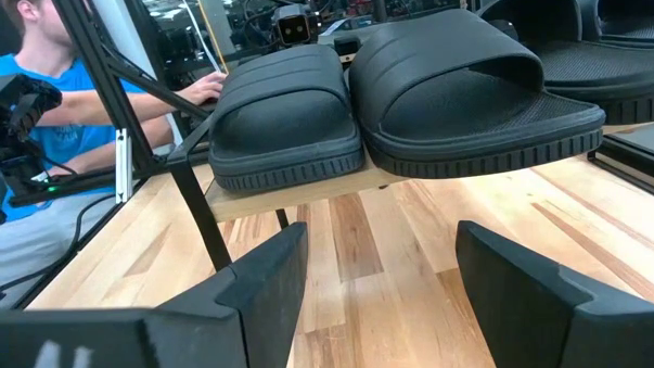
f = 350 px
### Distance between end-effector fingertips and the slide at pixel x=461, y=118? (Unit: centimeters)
11.2 centimeters

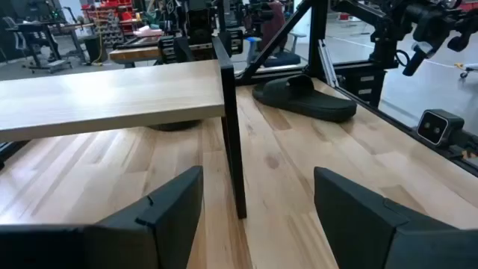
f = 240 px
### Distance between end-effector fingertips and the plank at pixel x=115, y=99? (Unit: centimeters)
20.7 centimeters

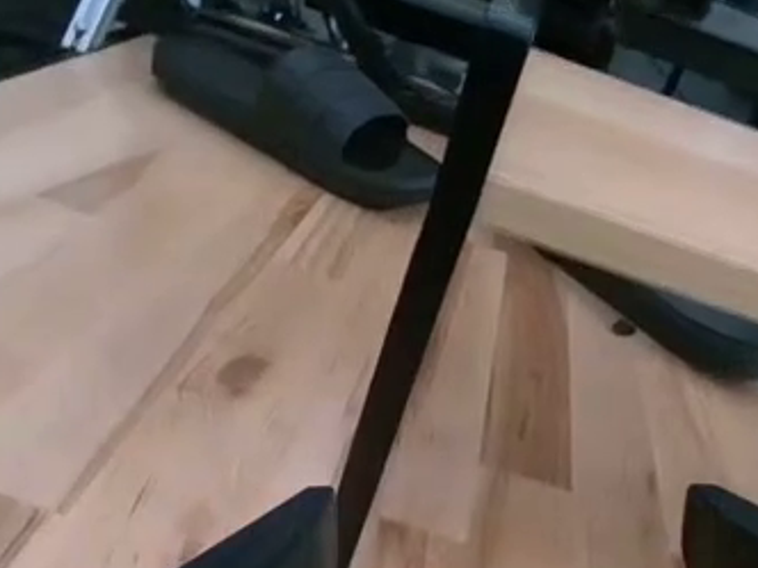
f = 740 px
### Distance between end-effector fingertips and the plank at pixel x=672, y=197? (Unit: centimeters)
12.3 centimeters

